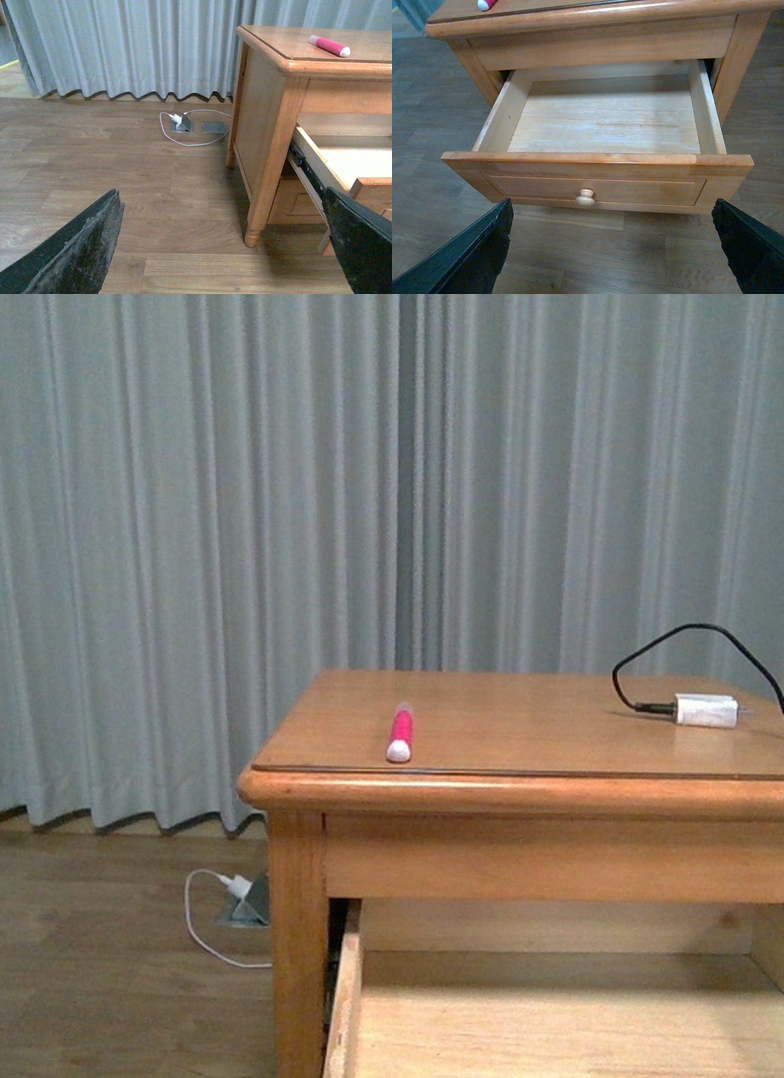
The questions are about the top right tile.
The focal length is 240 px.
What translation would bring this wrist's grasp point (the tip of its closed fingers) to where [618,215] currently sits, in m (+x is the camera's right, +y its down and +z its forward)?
(0.074, 0.155, 0.562)

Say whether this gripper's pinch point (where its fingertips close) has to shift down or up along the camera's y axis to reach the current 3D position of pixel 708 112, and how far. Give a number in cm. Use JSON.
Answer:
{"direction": "up", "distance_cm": 7.7}

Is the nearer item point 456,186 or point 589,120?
point 589,120

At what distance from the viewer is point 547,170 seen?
0.31 m

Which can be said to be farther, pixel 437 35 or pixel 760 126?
pixel 760 126

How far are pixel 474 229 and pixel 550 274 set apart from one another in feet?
1.98

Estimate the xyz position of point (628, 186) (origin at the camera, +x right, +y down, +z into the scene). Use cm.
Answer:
(5.3, 4.7, 31.8)

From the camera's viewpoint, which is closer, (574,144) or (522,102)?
(574,144)

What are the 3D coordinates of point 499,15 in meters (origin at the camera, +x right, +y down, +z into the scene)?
(-0.128, -0.194, 0.348)

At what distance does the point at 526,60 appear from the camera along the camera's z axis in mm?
402

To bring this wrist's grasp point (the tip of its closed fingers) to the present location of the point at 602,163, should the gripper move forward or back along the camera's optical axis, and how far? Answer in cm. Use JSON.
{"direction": "forward", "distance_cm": 18.3}

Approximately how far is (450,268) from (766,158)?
2.718 ft

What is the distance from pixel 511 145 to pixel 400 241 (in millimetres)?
568

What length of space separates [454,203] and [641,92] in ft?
2.20

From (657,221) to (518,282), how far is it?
0.39 metres

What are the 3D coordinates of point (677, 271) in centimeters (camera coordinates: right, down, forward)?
(20.7, 28.2, 56.3)

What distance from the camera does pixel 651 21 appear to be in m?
0.32

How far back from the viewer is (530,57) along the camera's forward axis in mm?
395

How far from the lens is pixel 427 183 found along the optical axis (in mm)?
839

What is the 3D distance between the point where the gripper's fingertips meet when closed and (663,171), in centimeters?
19.6

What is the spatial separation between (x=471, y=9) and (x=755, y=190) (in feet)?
2.47

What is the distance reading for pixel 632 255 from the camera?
59.8cm

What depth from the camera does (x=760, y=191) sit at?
2.086ft

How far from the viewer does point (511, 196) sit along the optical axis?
0.40 metres

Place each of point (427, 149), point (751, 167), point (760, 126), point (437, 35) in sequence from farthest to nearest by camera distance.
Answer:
point (427, 149) > point (760, 126) > point (437, 35) > point (751, 167)

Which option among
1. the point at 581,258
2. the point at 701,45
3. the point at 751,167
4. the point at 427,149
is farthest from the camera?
the point at 427,149

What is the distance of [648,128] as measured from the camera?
1.425 feet
